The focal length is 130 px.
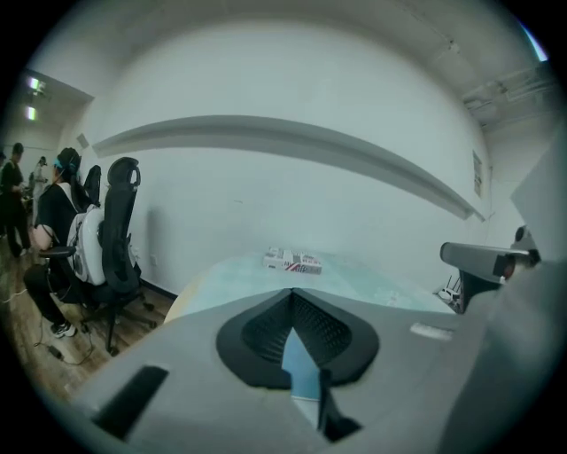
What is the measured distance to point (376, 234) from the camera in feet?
3.03

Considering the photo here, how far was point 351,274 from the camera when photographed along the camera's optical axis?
0.60m

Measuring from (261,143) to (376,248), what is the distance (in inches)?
45.62

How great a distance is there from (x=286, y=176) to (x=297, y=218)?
289mm

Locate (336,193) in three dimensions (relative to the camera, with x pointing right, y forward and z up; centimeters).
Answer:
(34.0, 86.9, 21.7)

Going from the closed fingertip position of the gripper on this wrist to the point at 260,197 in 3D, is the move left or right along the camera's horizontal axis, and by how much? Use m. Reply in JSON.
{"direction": "left", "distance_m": 0.181}

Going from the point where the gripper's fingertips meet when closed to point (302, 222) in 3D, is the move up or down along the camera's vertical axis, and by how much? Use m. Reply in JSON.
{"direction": "up", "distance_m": 0.075}

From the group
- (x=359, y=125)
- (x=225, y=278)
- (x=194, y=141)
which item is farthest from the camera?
(x=194, y=141)

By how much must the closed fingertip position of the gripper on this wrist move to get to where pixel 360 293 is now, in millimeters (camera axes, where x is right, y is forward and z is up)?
(271, 326, -206)

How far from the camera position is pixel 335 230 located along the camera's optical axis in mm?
906

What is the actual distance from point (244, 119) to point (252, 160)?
0.26 m

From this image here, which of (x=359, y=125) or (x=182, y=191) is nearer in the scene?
(x=359, y=125)

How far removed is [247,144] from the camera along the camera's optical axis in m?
0.80

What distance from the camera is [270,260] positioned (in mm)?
561

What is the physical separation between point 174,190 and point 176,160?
226 millimetres

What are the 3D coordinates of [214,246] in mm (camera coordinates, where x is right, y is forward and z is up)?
(-516, 892, -156)

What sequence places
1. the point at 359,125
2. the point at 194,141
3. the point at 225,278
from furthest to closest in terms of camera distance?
the point at 194,141, the point at 359,125, the point at 225,278

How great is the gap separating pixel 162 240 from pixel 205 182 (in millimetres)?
635

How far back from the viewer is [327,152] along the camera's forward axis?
0.82 meters

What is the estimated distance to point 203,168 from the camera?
2.656 ft

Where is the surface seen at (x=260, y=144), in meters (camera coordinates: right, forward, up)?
(-0.170, 0.803, 0.543)

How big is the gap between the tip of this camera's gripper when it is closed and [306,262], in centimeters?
49.0

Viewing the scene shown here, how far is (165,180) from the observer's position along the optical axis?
805mm

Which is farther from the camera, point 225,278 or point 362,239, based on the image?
point 362,239

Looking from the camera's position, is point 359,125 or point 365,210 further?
point 365,210

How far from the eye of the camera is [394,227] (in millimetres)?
921

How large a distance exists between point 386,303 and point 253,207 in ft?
2.81
